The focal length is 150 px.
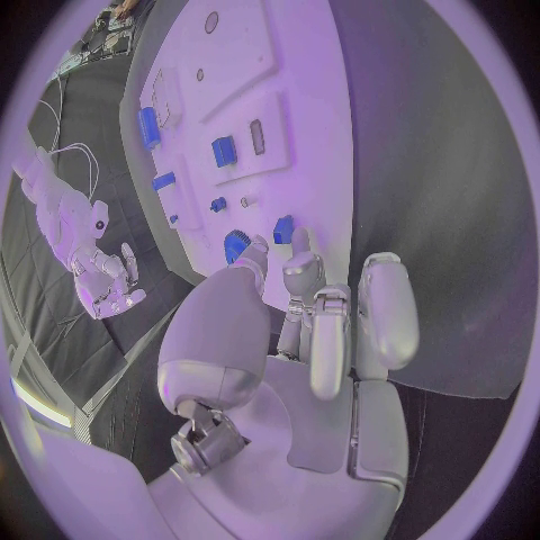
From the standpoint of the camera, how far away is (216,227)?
0.769 ft

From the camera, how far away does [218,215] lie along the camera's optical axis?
215mm

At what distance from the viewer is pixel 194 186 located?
21.3 centimetres

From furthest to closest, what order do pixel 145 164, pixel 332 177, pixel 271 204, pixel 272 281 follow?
1. pixel 145 164
2. pixel 272 281
3. pixel 271 204
4. pixel 332 177

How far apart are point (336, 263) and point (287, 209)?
0.217ft

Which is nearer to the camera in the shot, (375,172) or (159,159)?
(375,172)

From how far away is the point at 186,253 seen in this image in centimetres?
38.0

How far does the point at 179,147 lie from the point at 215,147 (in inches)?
5.16

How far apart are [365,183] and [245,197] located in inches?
4.50

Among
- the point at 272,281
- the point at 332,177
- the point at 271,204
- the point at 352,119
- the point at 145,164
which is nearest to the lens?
the point at 352,119

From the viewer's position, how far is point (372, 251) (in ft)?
0.40

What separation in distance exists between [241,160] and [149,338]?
1.39 meters

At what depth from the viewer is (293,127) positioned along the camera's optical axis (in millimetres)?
102

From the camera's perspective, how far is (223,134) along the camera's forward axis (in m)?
0.13

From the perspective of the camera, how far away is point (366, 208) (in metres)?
0.11

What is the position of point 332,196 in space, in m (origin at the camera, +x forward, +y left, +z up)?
(0.116, -0.050, 0.050)

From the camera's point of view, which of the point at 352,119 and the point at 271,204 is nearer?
the point at 352,119

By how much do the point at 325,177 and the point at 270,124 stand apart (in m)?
0.06

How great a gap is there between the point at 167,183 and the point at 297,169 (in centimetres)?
21.8

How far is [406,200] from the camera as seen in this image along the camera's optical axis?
0.280 feet

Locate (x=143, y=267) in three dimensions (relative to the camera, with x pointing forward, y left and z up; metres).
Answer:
(0.933, 0.996, 0.027)

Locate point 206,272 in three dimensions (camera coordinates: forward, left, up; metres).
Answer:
(0.344, 0.158, -0.002)

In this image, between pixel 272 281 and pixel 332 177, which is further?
pixel 272 281
